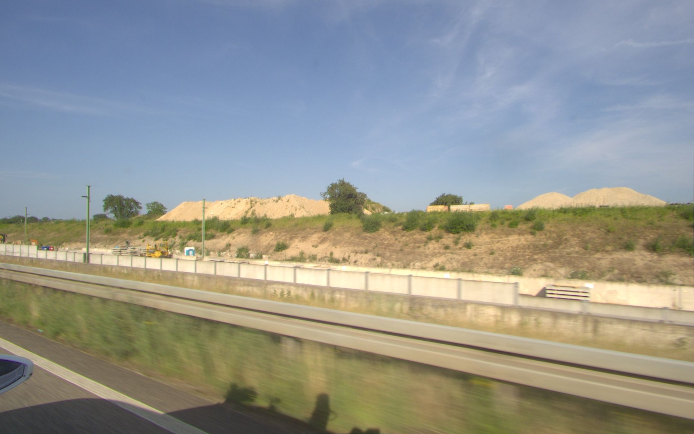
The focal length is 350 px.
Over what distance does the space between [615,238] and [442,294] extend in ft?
95.0

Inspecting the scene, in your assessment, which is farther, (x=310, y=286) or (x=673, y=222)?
(x=673, y=222)

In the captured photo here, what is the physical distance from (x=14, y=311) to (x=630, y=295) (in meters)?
30.2

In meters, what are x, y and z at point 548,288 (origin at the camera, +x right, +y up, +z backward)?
(13.87, -4.27, -24.53)

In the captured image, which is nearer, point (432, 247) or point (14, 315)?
point (14, 315)

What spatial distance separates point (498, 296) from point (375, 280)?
20.4ft

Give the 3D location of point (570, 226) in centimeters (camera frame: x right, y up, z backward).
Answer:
(2500, -35, -3983)

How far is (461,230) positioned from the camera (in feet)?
145

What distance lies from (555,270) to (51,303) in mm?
36969

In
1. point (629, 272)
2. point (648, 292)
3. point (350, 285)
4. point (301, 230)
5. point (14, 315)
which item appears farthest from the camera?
point (301, 230)

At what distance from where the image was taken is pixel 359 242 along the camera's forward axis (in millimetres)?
49212

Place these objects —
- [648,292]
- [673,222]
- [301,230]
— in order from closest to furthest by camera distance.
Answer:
[648,292], [673,222], [301,230]

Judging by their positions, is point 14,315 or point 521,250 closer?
point 14,315

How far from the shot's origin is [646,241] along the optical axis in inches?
1348

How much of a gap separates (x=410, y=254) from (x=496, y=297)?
1049 inches

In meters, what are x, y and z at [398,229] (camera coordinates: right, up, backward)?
(7.18, -0.85, -49.72)

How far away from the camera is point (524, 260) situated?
3609 centimetres

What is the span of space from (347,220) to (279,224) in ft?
49.1

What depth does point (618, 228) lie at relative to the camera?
122 ft

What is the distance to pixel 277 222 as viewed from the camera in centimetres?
6665

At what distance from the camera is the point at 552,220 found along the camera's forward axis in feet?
138

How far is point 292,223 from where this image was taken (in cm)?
6382

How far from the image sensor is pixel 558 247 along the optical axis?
121ft
